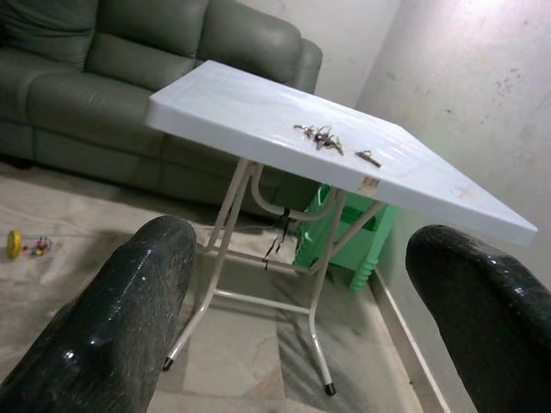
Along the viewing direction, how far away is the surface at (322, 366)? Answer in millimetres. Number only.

1033

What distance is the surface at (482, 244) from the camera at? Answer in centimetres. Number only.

8.2

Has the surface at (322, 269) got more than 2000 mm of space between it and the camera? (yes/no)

No.

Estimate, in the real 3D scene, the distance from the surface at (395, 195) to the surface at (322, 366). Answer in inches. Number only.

26.2

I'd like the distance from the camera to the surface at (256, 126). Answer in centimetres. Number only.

61.1

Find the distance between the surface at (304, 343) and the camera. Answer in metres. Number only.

1.149

